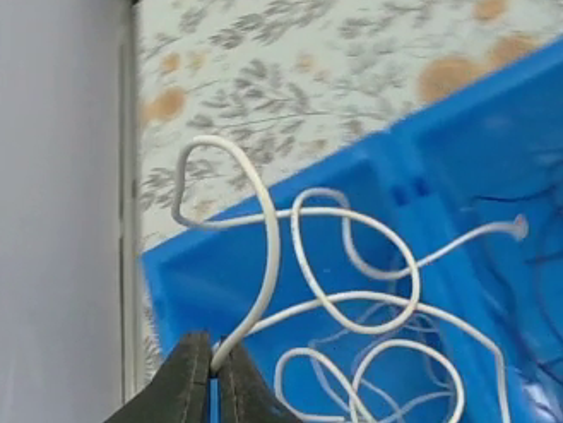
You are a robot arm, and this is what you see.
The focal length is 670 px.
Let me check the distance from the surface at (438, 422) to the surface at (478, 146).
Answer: 155 millimetres
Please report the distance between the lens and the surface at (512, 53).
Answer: 441 millimetres
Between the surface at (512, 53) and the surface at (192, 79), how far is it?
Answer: 242 millimetres
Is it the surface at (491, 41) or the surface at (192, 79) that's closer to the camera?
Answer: the surface at (491, 41)
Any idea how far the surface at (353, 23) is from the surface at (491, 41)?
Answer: 100 millimetres
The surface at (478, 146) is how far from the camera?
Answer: 351 millimetres
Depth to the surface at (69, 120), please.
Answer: 564 millimetres
